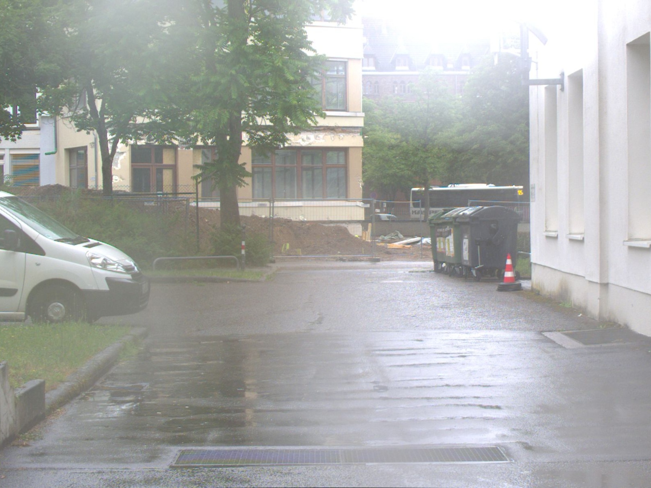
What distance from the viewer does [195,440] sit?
9646mm

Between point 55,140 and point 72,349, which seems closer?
point 72,349

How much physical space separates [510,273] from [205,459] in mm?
19317

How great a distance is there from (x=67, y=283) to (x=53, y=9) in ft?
60.0

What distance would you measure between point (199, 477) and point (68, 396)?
335cm

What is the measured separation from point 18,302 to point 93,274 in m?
1.00

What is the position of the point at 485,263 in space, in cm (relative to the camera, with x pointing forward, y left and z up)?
(2671, -305, -38)

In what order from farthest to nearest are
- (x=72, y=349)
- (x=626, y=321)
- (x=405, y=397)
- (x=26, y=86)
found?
(x=26, y=86) > (x=626, y=321) > (x=72, y=349) > (x=405, y=397)

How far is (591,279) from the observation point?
19.0m

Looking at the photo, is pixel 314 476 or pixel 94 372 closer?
pixel 314 476

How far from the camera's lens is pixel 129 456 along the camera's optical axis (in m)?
8.99

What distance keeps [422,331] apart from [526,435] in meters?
7.31

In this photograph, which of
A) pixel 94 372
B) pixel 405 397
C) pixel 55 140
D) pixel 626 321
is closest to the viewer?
pixel 405 397

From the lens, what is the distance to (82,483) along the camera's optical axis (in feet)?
26.9

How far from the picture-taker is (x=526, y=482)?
7997 mm

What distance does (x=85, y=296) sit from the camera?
1644 cm

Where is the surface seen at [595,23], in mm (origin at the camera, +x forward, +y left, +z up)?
(18626, -3598, 2929)

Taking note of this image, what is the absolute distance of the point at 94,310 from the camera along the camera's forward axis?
56.1 ft

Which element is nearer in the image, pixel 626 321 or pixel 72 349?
pixel 72 349

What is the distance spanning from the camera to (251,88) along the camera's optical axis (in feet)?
106

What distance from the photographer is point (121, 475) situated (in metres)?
8.34

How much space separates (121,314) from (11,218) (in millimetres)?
1831

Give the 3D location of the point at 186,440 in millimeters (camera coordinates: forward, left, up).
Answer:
(9654, 965, -1351)
